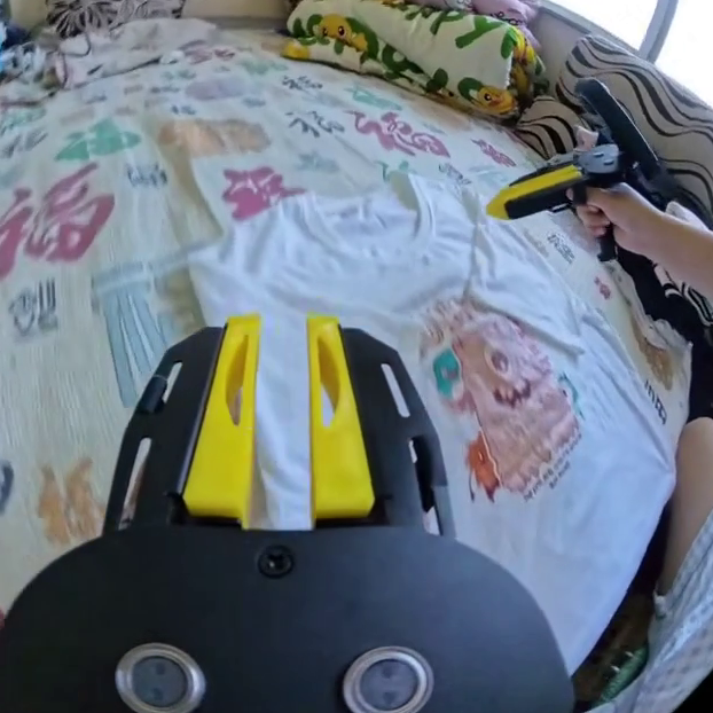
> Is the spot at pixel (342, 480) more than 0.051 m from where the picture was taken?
yes
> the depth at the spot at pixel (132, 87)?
The depth is 0.463 m.
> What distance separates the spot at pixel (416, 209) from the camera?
The camera is 0.448 m from the spot at pixel (416, 209).
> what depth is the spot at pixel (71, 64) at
The camera is 0.389 m from the spot at pixel (71, 64).
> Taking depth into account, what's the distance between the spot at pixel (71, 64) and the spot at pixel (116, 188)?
Around 0.729 m, point to point.
